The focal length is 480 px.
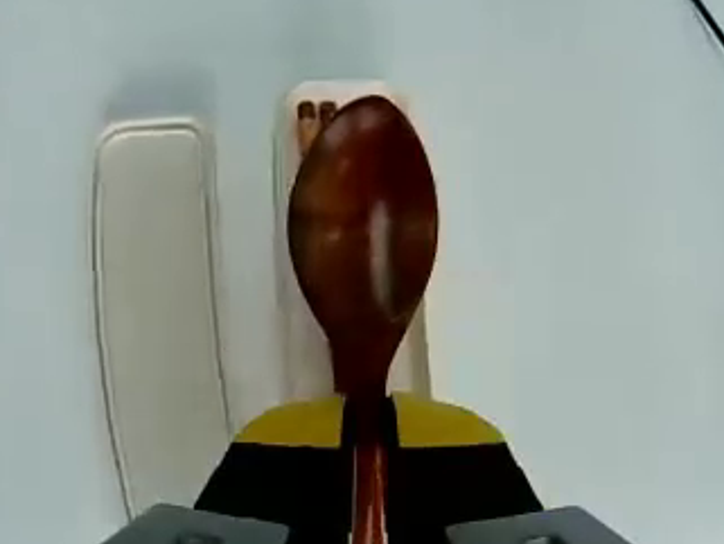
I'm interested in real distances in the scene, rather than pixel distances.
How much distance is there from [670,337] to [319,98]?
0.220 metres

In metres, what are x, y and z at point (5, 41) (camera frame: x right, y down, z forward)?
(-0.187, -0.109, 0.175)

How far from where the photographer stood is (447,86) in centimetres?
21.3

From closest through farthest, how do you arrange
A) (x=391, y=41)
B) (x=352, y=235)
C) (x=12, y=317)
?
1. (x=352, y=235)
2. (x=12, y=317)
3. (x=391, y=41)

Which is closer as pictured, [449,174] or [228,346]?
[228,346]

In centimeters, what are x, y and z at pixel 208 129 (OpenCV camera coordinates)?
(-6.6, -5.9, 19.0)

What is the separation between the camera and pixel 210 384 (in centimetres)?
18.1

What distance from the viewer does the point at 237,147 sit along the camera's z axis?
19.3 centimetres

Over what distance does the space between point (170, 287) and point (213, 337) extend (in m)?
0.026

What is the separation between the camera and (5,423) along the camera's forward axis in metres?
0.162

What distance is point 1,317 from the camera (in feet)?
0.547

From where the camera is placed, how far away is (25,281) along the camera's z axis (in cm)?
17.1

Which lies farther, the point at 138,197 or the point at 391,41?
the point at 391,41

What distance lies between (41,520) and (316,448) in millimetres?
176

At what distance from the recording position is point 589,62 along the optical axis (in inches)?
9.11

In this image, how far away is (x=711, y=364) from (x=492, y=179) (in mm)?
181

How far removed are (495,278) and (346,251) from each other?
0.108 metres

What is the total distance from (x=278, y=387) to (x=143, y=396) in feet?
0.183

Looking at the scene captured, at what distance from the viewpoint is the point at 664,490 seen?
21.4cm

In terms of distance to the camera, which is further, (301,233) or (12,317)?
(12,317)

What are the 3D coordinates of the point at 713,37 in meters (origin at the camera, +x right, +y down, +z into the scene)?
(0.276, -0.166, 0.262)

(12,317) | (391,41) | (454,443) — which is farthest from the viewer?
(391,41)

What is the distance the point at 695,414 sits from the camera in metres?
0.222
